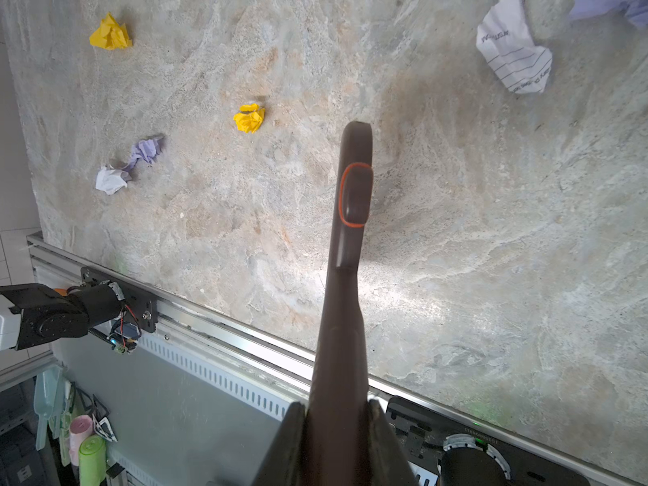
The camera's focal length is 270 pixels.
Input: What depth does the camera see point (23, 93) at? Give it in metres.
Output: 0.517 metres or so.
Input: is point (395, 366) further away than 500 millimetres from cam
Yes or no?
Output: no
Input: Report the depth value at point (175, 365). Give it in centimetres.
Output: Its depth is about 48.2 centimetres.
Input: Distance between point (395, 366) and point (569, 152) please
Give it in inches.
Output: Roughly 9.9 inches in a straight line.
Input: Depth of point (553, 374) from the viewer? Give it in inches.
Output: Around 9.7 inches.
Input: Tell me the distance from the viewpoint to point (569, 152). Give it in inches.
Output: I'd say 8.7 inches.
